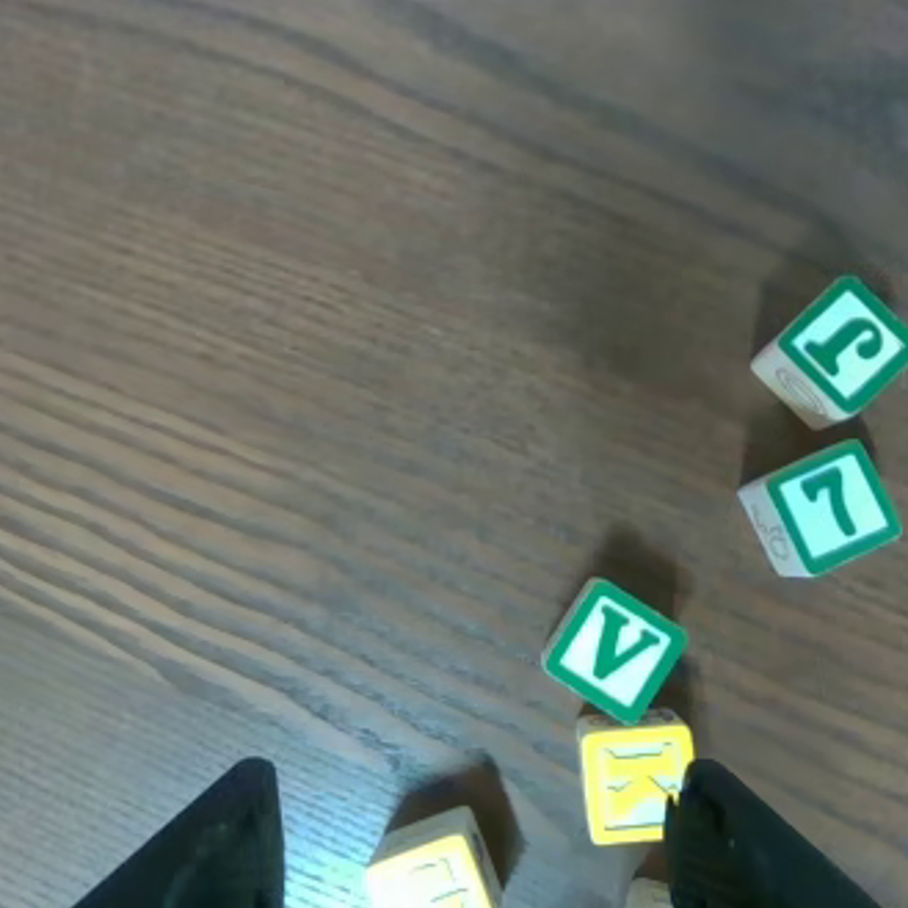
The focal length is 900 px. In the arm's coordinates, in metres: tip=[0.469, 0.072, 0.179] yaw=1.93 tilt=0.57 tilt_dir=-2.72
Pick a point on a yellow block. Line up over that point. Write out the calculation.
Yellow block: at (636, 779)
Where the gripper would land: (486, 671)
Error right in the image: about 0.041 m
Error up in the image: about -0.026 m
Image right, in the arm's axes = (cos(yaw), sin(yaw)) = (cos(1.93), sin(1.93)) = (-0.352, 0.936)
Image up, in the arm's axes = (-sin(yaw), cos(yaw)) = (-0.936, -0.352)
Move = error right * image right + error up * image up = 0.041 * (-0.352, 0.936) + (-0.026) * (-0.936, -0.352) = (0.010, 0.048) m
New position = tip + move = (0.469, 0.072) + (0.010, 0.048) = (0.479, 0.120) m
Length of the move = sqrt(0.010^2 + 0.048^2) = 0.049 m
Lined up before moving (within 0.02 m)? 0.049 >= 0.02, so no
